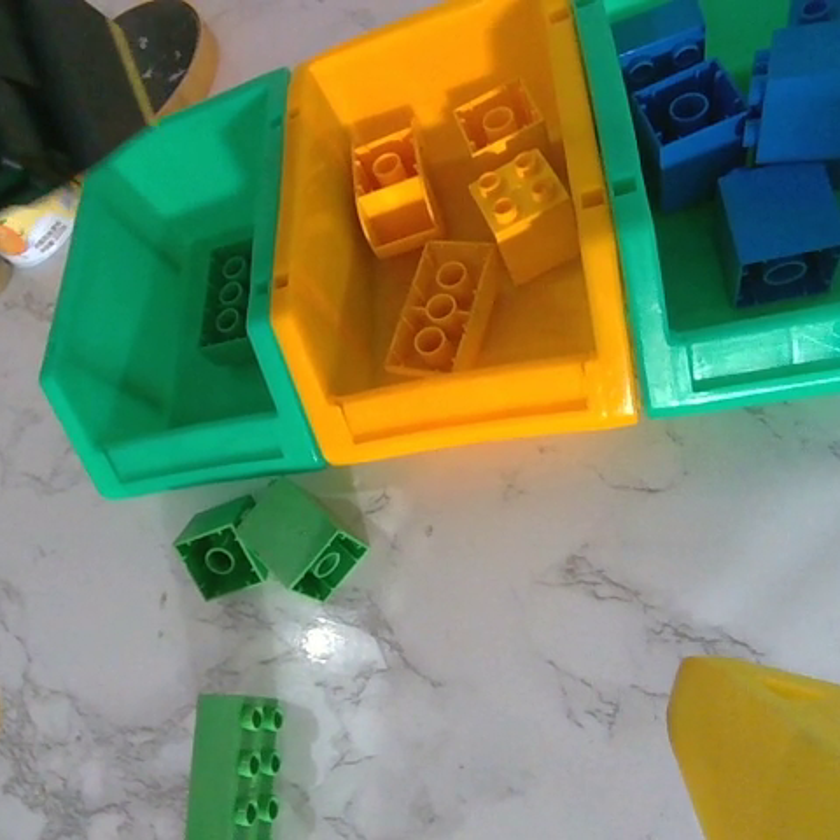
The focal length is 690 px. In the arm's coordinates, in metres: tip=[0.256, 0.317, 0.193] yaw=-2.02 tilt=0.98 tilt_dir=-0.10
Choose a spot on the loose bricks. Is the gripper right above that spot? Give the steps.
Loose bricks: pixel (275, 538)
Going straight down, the gripper lands at: (566, 740)
Offset right in the picture ≈ -0.098 m
Offset up in the picture ≈ 0.075 m
Picture right, in the arm's axes = (cos(yaw), sin(yaw)) = (cos(-2.02), sin(-2.02)) = (-0.434, -0.901)
Picture up, in the arm's axes = (-sin(yaw), cos(yaw)) = (0.901, -0.434)
Move = offset right · picture right + offset up · picture up = -0.098 · (-0.434, -0.901) + 0.075 · (0.901, -0.434) = (0.110, 0.056) m
Target = tip + move = (0.256, 0.317) + (0.110, 0.056) = (0.366, 0.373) m
Length of the move = √(0.110² + 0.056²) = 0.123 m
Lined up (within 0.02 m)? 0.123 ≥ 0.02, so no
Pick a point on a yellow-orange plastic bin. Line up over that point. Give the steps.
Yellow-orange plastic bin: pixel (469, 412)
Going straight down, the gripper lands at: (566, 740)
Offset right in the picture ≈ -0.011 m
Offset up in the picture ≈ 0.109 m
Picture right, in the arm's axes = (cos(yaw), sin(yaw)) = (cos(-2.02), sin(-2.02)) = (-0.434, -0.901)
Picture up, in the arm's axes = (-sin(yaw), cos(yaw)) = (0.901, -0.434)
Move = offset right · picture right + offset up · picture up = -0.011 · (-0.434, -0.901) + 0.109 · (0.901, -0.434) = (0.103, -0.037) m
Target = tip + move = (0.256, 0.317) + (0.103, -0.037) = (0.359, 0.280) m
Length of the move = √(0.103² + (-0.037)²) = 0.109 m
Already lined up (within 0.02 m)? 0.109 ≥ 0.02, so no
